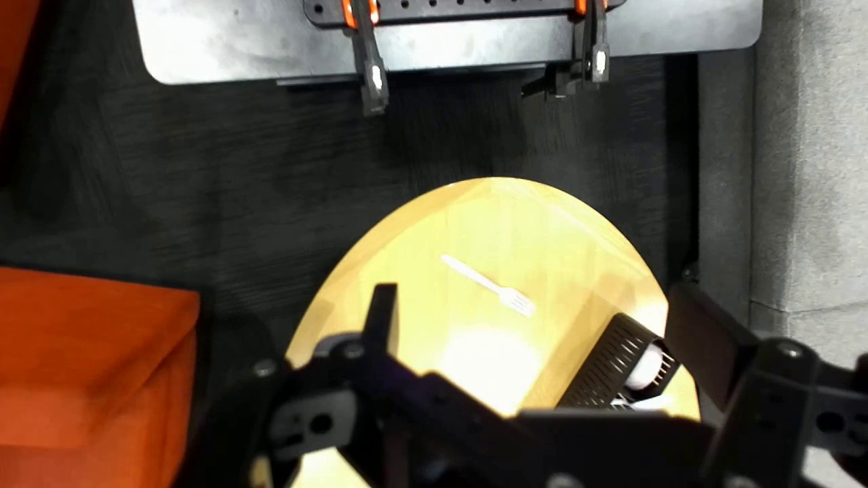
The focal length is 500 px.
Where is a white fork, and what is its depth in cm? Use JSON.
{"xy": [510, 295], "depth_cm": 73.9}
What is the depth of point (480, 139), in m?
1.21
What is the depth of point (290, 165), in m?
1.16
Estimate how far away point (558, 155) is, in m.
1.25
